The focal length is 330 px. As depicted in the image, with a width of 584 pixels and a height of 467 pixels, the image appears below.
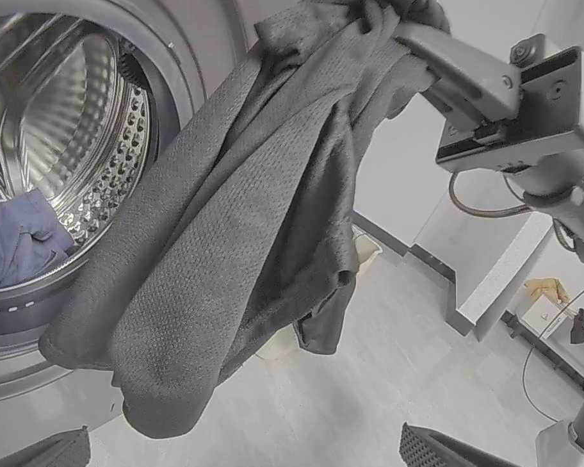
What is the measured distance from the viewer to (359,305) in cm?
144.2

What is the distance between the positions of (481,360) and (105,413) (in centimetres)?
179.5

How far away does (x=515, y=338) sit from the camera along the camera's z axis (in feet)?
7.481

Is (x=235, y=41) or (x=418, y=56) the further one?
(x=235, y=41)

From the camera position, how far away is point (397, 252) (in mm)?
2520

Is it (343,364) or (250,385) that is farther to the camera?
(343,364)

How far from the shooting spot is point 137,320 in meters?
0.123

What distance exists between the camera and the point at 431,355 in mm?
1372

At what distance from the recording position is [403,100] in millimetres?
155

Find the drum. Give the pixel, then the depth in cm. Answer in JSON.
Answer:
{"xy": [9, 120], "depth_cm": 35.6}

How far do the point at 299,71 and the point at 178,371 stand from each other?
0.136 metres

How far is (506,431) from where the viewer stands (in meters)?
1.125

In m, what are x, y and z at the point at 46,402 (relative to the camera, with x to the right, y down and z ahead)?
(-0.303, 0.211, 0.311)

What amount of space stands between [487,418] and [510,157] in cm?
142.0

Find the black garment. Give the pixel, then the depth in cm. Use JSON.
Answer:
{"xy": [240, 209], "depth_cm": 12.4}

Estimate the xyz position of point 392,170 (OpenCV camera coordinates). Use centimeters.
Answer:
(73.9, -46.1, 241.1)

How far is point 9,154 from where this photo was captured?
1.235 feet

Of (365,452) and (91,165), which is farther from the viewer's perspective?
(365,452)

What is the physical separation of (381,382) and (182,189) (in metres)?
1.085
